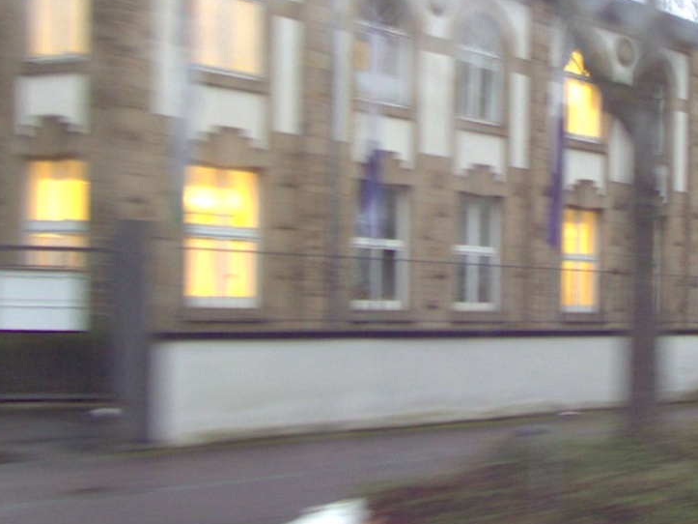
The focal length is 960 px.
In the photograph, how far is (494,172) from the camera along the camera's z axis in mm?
19185

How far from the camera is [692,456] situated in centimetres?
657

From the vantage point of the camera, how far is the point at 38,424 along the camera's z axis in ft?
32.7

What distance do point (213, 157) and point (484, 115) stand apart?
617 cm

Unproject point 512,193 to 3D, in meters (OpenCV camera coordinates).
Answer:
(3.37, -1.35, 19.53)

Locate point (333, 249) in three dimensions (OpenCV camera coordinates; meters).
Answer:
(-0.22, -0.19, 16.88)

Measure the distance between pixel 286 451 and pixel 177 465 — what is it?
1.05 m

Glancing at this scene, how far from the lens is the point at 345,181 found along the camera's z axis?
17251 mm

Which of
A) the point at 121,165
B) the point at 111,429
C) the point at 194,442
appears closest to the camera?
the point at 194,442

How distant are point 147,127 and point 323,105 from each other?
10.7 ft

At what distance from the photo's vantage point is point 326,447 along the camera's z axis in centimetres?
902

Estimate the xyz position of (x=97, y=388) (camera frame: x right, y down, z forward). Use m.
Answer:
(-2.92, 1.44, 11.66)

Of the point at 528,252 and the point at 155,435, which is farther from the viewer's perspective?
the point at 528,252

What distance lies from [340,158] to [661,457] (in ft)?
37.4

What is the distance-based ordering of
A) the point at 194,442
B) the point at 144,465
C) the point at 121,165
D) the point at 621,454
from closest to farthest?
the point at 621,454 < the point at 144,465 < the point at 194,442 < the point at 121,165

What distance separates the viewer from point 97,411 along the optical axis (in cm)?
1090

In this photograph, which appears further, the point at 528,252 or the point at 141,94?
the point at 528,252

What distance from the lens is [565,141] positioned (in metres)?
13.2

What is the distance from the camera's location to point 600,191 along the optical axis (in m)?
21.0

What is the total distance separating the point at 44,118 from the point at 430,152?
6.80 metres

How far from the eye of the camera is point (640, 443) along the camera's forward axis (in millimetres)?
6476

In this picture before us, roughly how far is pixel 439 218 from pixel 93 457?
36.6 feet

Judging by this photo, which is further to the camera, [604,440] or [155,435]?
[155,435]
